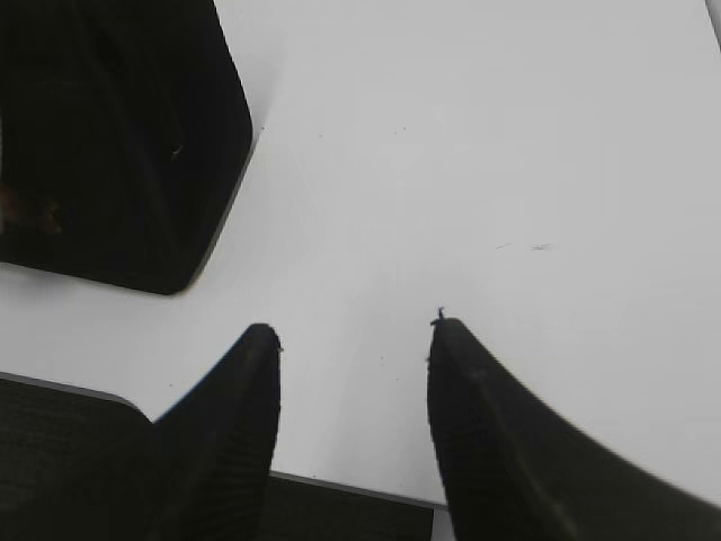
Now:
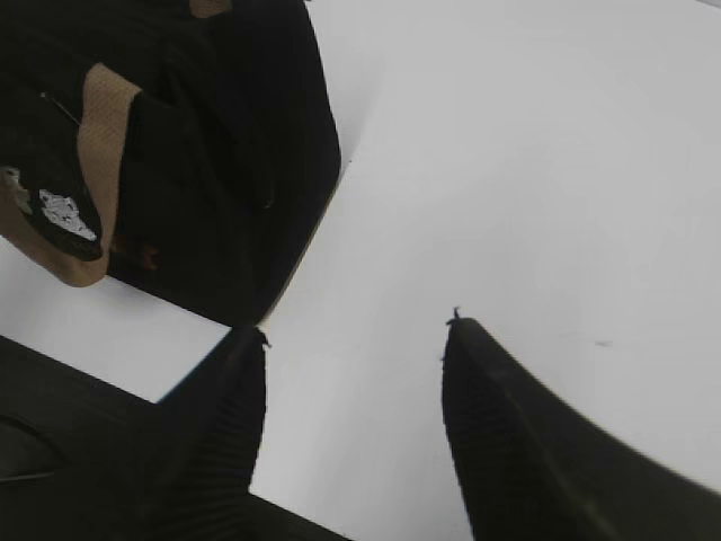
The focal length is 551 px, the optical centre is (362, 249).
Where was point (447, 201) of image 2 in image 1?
[364, 150]
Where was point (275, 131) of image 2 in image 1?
[171, 62]
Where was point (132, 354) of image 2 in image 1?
[47, 344]
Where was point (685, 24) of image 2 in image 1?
out of view
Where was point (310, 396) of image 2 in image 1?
hidden
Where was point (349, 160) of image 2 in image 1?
[262, 127]
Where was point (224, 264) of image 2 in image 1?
[137, 212]
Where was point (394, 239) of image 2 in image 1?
[318, 191]
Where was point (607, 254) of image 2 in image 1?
[524, 172]
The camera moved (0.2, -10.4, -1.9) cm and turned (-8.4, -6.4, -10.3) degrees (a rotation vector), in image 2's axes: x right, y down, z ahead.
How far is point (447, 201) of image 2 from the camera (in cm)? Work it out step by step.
In image 1: (364, 150)
Lens distortion: small
Corrected for the turn = (364, 150) rotated by (8.4, 6.4, 10.3) degrees = (453, 71)
Parallax in y = 71 − 201 = -130 px
Pixels from centre = 71 − 249 = -178 px
Depth = (focal length × move down − pixels from centre × move ahead) / parallax = (551 × (-10.4) − (-178) × (-1.9)) / (-130) = (-5730.4 − 338.2) / (-130) = -6068.6 / (-130) = 46.7 cm
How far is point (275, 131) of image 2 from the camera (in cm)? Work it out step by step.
In image 1: (171, 62)
Lens distortion: small
Corrected for the turn = (171, 62) rotated by (8.4, 6.4, 10.3) degrees = (272, -54)
Parallax in y = -54 − 131 = -185 px
Pixels from centre = -54 − 249 = -303 px
Depth = (focal length × move down − pixels from centre × move ahead) / parallax = (551 × (-10.4) − (-303) × (-1.9)) / (-185) = (-5730.4 − 575.7) / (-185) = -6306.1 / (-185) = 34.1 cm
